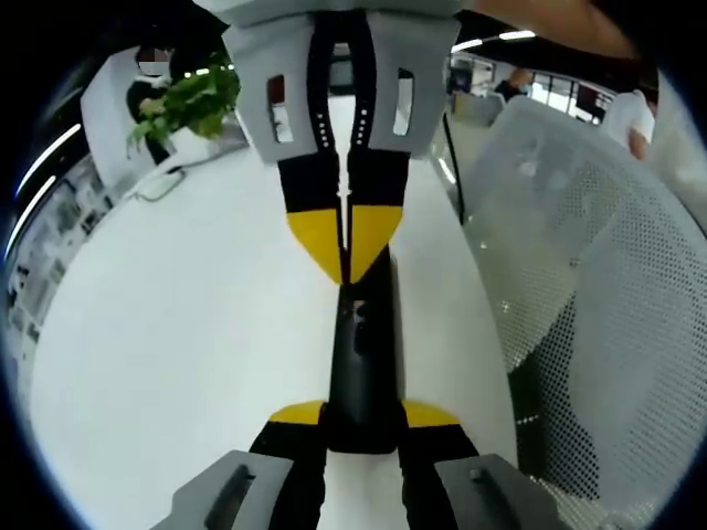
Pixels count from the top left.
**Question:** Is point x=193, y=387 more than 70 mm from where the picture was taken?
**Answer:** yes

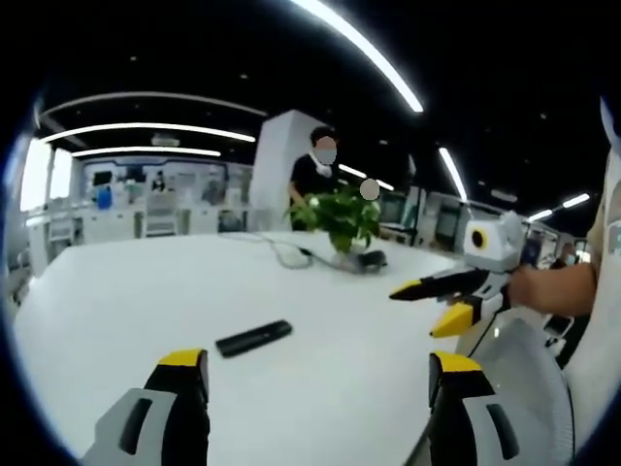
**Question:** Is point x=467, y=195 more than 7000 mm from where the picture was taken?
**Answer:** no

